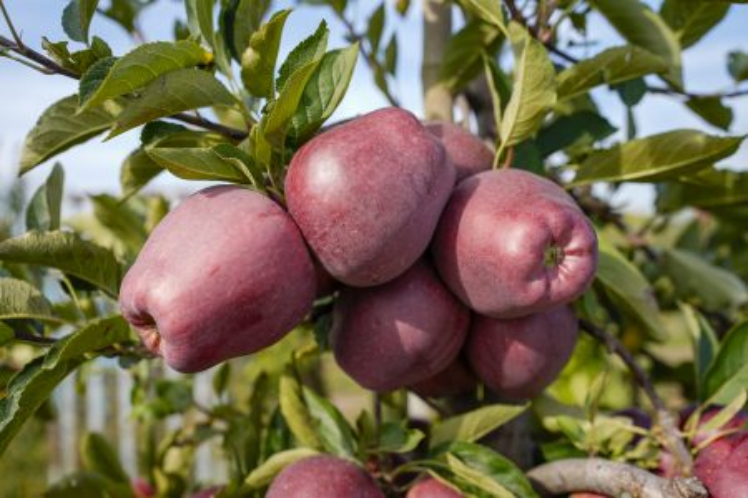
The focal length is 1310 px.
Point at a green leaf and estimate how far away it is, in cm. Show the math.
Pixel: (657, 156)
Endpoints: (577, 171), (742, 140)
Apparent span = sqrt((742 - 577)^2 + (171 - 140)^2) = 168 px
Real span ≈ 8.0 cm
Depth = focal length * real span / apparent span = 1310 * 8.0 / 168 = 62.4 cm
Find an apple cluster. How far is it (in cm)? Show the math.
Pixel: (383, 258)
Endpoints: (127, 274), (595, 261)
Apparent span = sqrt((595 - 127)^2 + (274 - 261)^2) = 468 px
Real span ≈ 19.4 cm
Depth = focal length * real span / apparent span = 1310 * 19.4 / 468 = 54.3 cm
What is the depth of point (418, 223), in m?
0.534
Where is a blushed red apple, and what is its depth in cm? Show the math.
Pixel: (218, 279)
Endpoints: (140, 334), (295, 226)
Apparent span = sqrt((295 - 140)^2 + (334 - 226)^2) = 189 px
Real span ≈ 7.4 cm
Depth = focal length * real span / apparent span = 1310 * 7.4 / 189 = 51.3 cm
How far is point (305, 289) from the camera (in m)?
0.531
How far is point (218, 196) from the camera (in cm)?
52.7
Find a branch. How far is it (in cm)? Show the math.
Pixel: (650, 394)
Endpoints: (587, 321), (692, 465)
Apparent span = sqrt((692 - 587)^2 + (465 - 321)^2) = 178 px
Real span ≈ 8.0 cm
Depth = focal length * real span / apparent span = 1310 * 8.0 / 178 = 58.9 cm
